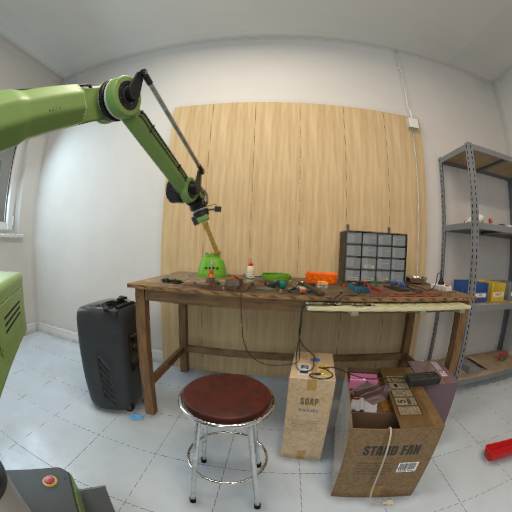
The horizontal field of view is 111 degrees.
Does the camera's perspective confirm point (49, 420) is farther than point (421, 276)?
No

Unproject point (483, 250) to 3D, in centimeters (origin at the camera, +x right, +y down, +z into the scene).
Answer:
(177.3, -4.3, 151.9)

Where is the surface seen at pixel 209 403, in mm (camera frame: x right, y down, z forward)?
(-127, 402, 635)

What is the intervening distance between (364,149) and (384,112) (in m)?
0.371

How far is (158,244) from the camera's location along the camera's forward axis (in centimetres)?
173.9

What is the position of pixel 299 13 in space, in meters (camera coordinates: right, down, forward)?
(0.315, -1.755, 1.319)

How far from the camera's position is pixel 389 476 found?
23.30 inches

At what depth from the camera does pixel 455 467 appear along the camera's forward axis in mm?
623

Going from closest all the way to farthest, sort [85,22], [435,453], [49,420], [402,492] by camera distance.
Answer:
[402,492], [435,453], [49,420], [85,22]

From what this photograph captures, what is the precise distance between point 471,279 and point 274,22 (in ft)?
7.317

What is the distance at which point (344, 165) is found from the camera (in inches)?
62.64

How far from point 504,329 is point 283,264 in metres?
2.046

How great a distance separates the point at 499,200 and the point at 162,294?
2.528m

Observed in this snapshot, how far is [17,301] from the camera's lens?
10.36 inches

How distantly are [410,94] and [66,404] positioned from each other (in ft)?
10.101

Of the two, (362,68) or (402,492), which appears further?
(362,68)

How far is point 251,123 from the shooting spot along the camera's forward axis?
1637 millimetres

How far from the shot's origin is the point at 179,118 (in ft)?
5.515

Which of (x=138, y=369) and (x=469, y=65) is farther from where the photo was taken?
(x=469, y=65)

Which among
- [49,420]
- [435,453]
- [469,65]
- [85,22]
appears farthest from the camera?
[469,65]

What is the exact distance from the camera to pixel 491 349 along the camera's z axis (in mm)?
1523

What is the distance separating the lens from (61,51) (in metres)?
1.391

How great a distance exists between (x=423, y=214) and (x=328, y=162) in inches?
29.73
